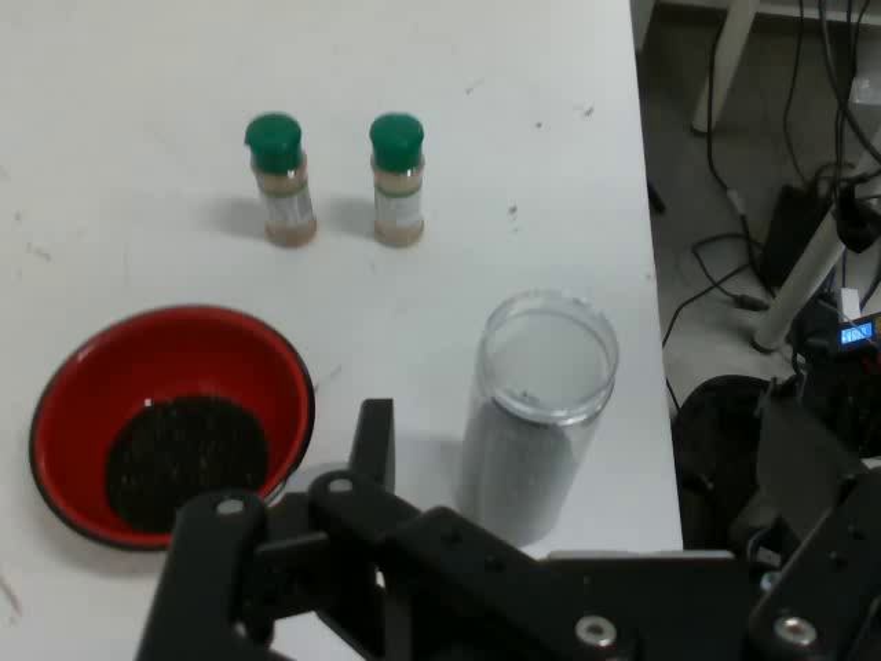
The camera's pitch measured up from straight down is 33°.
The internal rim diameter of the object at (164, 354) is 5 inches.
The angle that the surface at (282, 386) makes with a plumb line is 21°.
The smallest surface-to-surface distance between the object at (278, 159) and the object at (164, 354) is 4 inches.
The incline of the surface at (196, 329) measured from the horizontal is 71°.
